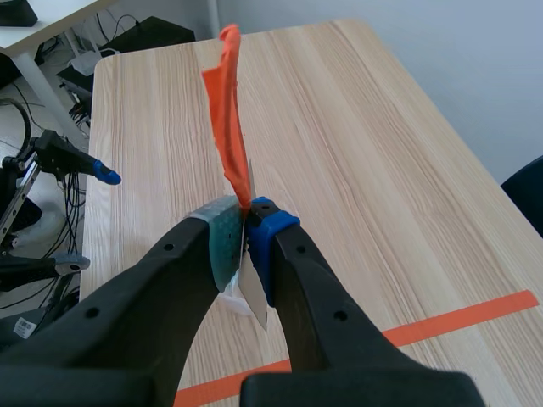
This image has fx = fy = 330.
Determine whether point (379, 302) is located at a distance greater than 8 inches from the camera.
yes
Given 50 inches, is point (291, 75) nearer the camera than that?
yes
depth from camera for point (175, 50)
27.7 inches
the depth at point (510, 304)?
15.5 inches
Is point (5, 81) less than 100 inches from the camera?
yes
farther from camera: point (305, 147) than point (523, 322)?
yes
